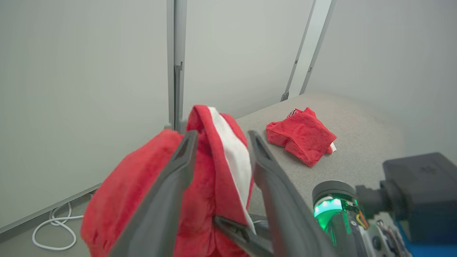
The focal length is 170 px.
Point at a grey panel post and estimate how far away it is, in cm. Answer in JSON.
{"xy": [307, 79], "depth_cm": 142.7}
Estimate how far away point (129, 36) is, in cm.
51.8
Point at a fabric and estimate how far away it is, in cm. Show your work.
Pixel: (300, 134)
Endpoints: (284, 119), (320, 158)
Size in the image = √((320 - 284)² + (158 - 119)²) = 53 px
Actual size ≈ 13.3 cm
Distance from the camera = focal length × actual size / size in the image = 170 × 13.3 / 53 = 42.7 cm
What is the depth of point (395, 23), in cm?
92.2
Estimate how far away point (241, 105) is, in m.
1.13
